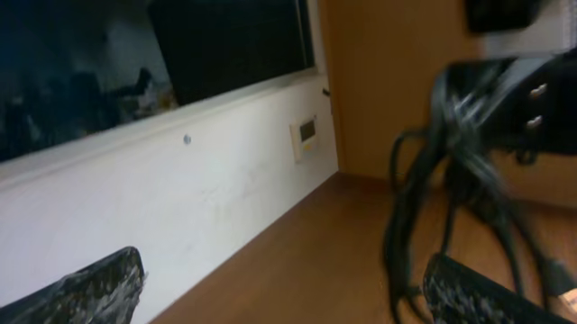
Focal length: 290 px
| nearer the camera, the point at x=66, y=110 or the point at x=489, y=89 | point at x=489, y=89 |
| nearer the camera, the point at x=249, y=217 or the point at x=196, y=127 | point at x=196, y=127 |
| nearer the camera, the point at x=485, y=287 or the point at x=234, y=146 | point at x=485, y=287 |
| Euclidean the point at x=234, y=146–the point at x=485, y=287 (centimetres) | 69.8 |
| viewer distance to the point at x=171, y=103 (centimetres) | 64.7 |
